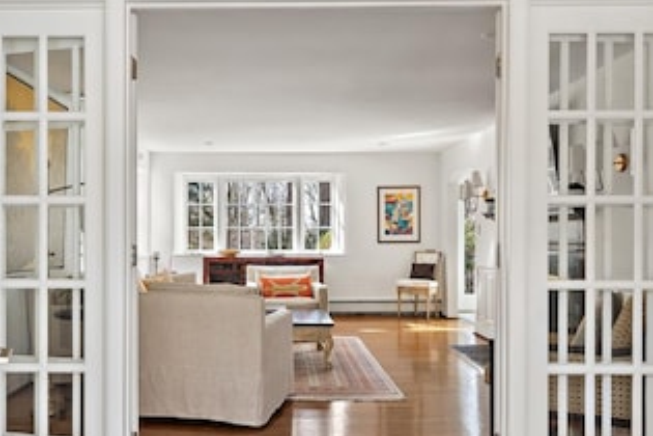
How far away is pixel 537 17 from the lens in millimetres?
2647

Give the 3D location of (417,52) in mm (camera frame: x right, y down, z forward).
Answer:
(613, -1121, 4452)

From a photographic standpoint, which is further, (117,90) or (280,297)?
(280,297)

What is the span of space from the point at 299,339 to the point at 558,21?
134 inches

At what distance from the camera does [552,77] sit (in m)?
2.70

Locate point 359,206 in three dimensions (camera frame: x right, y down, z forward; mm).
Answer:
(452, -140, 9082)

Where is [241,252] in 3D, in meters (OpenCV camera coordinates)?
(-1.23, 0.50, 8.79)

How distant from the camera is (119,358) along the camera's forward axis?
2487mm

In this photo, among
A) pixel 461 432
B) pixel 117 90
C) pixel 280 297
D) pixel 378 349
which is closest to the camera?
pixel 117 90

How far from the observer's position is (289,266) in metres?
8.61

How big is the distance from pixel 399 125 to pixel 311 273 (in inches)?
102

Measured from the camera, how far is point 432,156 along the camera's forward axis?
913cm

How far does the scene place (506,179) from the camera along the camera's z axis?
261 centimetres

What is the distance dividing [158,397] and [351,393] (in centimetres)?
139

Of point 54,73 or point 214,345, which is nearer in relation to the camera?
point 54,73

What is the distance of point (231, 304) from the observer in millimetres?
3705

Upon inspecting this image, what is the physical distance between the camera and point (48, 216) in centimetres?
256

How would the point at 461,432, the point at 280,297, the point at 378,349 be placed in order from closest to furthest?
1. the point at 461,432
2. the point at 378,349
3. the point at 280,297

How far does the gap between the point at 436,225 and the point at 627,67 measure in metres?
6.38

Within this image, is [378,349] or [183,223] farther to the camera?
[183,223]

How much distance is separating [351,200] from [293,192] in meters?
0.85

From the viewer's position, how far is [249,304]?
371 centimetres

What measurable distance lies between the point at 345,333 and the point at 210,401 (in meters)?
3.61
